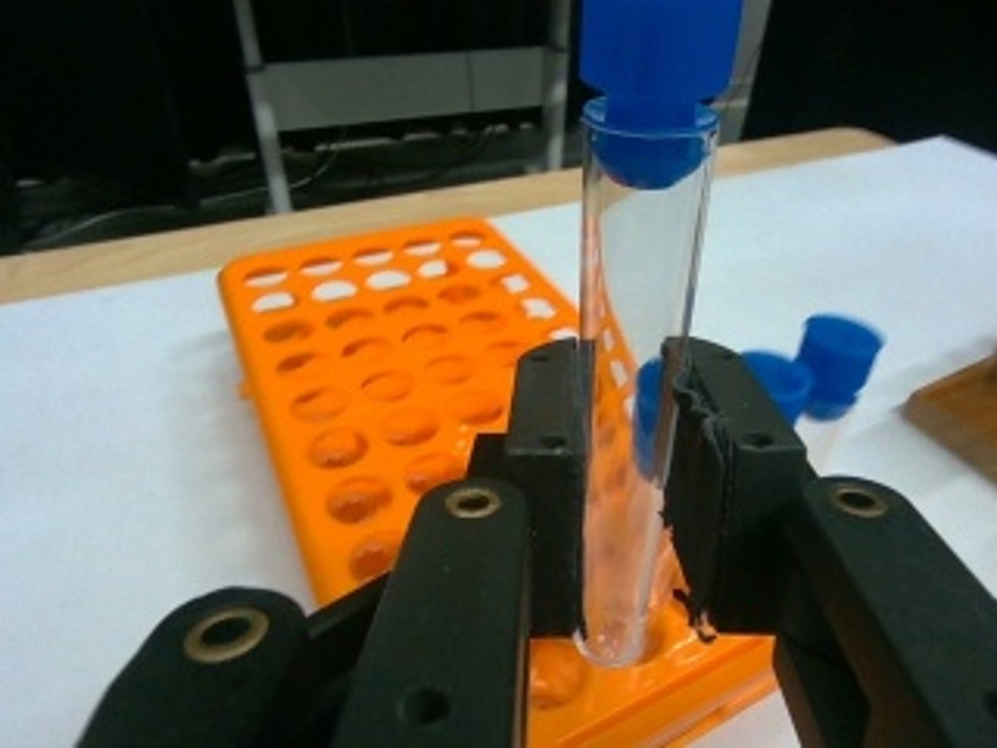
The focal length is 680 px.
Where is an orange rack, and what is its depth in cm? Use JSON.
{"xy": [387, 319], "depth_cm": 25.9}
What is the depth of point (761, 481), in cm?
7.4
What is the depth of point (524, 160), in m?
2.13
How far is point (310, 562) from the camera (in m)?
0.17
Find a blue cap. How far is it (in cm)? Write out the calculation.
Pixel: (842, 344)
Endpoints: (819, 419), (847, 320)
Apparent size = √((847 - 819)² + (419 - 320)²) = 103 px
True size ≈ 2.2 cm
Distance from the camera = focal length · true size / apparent size = 680 · 2.2 / 103 = 14.5 cm
